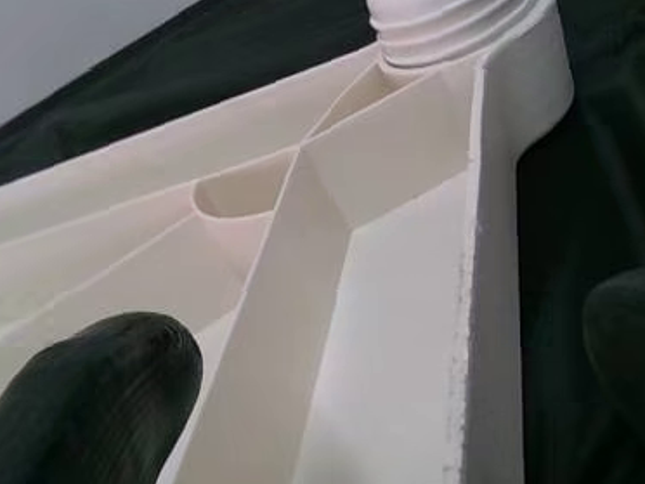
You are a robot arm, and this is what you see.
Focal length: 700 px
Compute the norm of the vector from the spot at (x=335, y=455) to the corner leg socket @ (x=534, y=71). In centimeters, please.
13.2 centimeters
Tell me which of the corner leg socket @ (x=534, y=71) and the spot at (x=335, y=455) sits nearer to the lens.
the spot at (x=335, y=455)
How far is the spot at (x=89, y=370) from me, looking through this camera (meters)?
0.076 meters
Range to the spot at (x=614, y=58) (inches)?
10.1 inches
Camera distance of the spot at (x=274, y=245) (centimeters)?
19.1 centimeters
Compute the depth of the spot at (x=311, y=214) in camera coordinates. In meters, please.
0.211 meters
